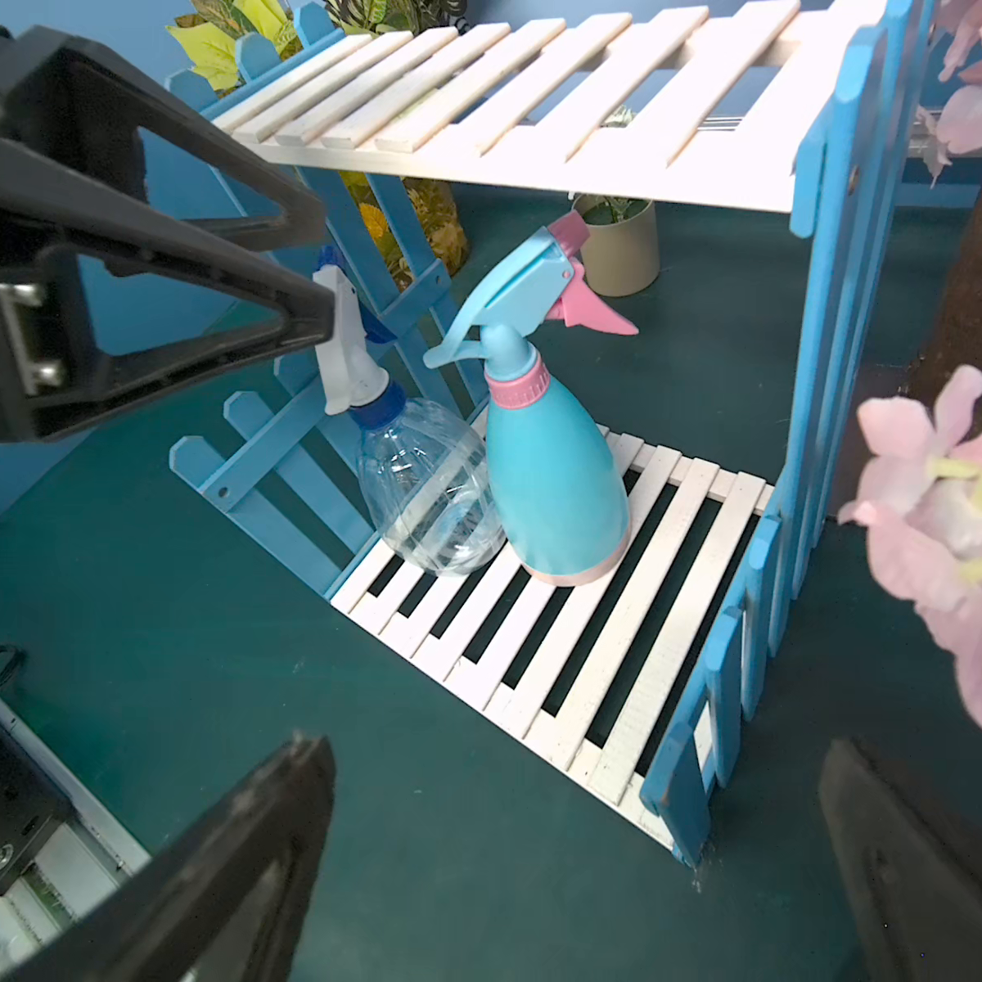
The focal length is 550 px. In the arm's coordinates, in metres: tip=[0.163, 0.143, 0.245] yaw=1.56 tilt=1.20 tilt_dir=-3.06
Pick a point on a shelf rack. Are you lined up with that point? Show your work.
Shelf rack: at (822, 254)
Going straight down, the gripper lands at: (673, 927)
Error right in the image ≈ 0.069 m
Error up in the image ≈ 0.104 m
Image right, in the arm's axes = (cos(yaw), sin(yaw)) = (cos(1.56), sin(1.56)) = (0.011, 1.000)
Image up, in the arm's axes = (-sin(yaw), cos(yaw)) = (-1.000, 0.011)
Move = error right * image right + error up * image up = 0.069 * (0.011, 1.000) + 0.104 * (-1.000, 0.011) = (-0.103, 0.070) m
Goal = tip + move = (0.163, 0.143) + (-0.103, 0.070) = (0.060, 0.213) m
Length of the move = sqrt((-0.103)^2 + 0.070^2) = 0.125 m
Lined up (within 0.02 m)? 0.125 >= 0.02, so no
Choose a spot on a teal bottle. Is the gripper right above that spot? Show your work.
Teal bottle: at (560, 484)
Going straight down, the gripper lands at: (673, 927)
Error right in the image ≈ -0.033 m
Error up in the image ≈ 0.179 m
Image right, in the arm's axes = (cos(yaw), sin(yaw)) = (cos(1.56), sin(1.56)) = (0.011, 1.000)
Image up, in the arm's axes = (-sin(yaw), cos(yaw)) = (-1.000, 0.011)
Move = error right * image right + error up * image up = -0.033 * (0.011, 1.000) + 0.179 * (-1.000, 0.011) = (-0.179, -0.031) m
Goal = tip + move = (0.163, 0.143) + (-0.179, -0.031) = (-0.016, 0.112) m
Length of the move = sqrt((-0.179)^2 + (-0.031)^2) = 0.182 m
Lined up (within 0.02 m)? 0.182 >= 0.02, so no
